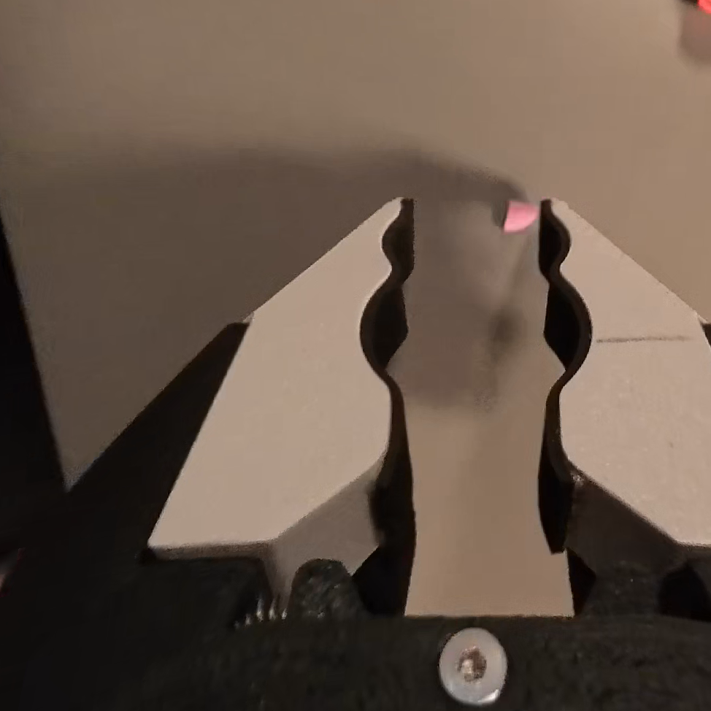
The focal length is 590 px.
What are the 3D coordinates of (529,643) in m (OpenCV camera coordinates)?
(0.016, 0.025, 0.054)

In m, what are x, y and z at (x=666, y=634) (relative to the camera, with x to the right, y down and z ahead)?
(0.028, 0.024, 0.052)

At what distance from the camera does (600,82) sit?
0.140m

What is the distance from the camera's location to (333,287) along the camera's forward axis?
0.106m

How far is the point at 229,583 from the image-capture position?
2.72 inches

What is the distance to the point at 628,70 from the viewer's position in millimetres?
138

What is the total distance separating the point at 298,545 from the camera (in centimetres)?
7.1

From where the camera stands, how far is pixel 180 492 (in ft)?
0.257

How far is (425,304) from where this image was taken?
16.0 cm

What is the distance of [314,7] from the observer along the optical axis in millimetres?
157

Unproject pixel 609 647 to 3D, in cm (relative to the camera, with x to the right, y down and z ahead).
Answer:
(2.3, 2.5, 5.2)

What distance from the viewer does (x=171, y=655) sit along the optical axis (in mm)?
65
